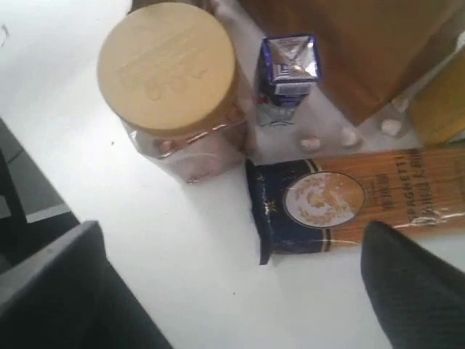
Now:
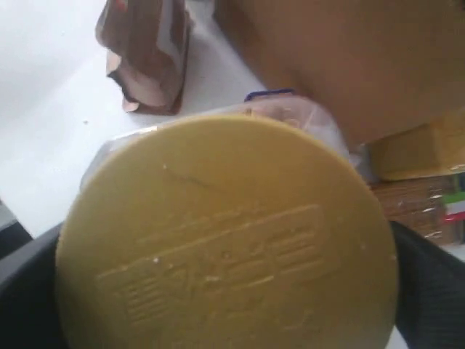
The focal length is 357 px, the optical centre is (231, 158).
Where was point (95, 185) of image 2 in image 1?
moved
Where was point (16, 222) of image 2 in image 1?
[49, 181]
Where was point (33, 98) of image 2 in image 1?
[74, 67]
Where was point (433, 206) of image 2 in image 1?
out of view
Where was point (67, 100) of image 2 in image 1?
hidden
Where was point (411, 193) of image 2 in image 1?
out of view
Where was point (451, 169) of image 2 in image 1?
out of view
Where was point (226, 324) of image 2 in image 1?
on the gripper
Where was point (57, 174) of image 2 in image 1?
[91, 137]
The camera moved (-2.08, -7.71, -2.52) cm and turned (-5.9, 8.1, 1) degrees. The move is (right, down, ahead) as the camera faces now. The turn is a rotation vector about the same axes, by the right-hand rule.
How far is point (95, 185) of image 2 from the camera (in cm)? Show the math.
Match in image 1: it moved, so can't triangulate
Estimated depth ≈ 7.4 cm
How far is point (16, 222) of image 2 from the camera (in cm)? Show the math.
Match in image 1: (49, 181)
Lens distortion: small
With the camera's turn undone = (49, 181) rotated by (5.9, -8.1, -1) degrees = (-19, 148)
Disparity in y = 148 - 222 = -74 px
Pixels from centre = 148 - 158 = -10 px
Depth = (focal length · move down - pixels from centre · move ahead) / disparity = (357 · (-7.71) - (-10) · (-2.52)) / (-74) = (-2752.47 - 25.2) / (-74) = -2777.67 / (-74) = 37.5 cm
